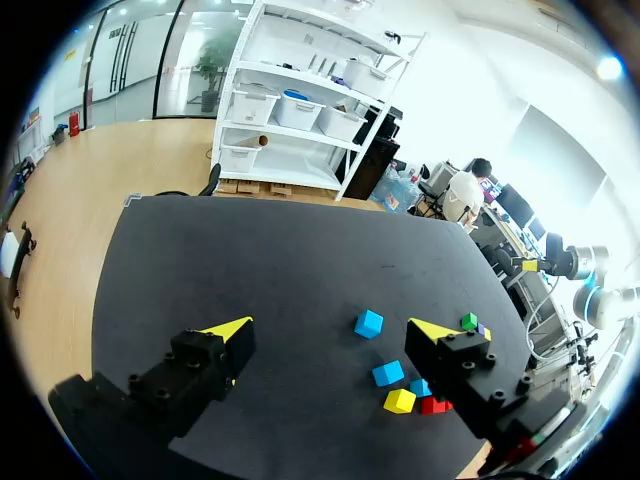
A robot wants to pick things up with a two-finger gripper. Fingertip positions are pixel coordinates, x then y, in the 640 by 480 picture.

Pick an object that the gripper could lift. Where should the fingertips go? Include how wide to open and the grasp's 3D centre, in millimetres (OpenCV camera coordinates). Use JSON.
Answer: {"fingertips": [[361, 344], [362, 308]], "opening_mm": 64, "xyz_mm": [50, 127, 310]}

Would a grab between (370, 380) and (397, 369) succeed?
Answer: Yes

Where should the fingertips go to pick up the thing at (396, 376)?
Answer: [[385, 359], [394, 385]]

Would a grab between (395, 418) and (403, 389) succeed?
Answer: Yes

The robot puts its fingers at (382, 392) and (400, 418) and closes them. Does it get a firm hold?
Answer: Yes

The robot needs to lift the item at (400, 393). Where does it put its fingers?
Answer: [[386, 416], [400, 386]]

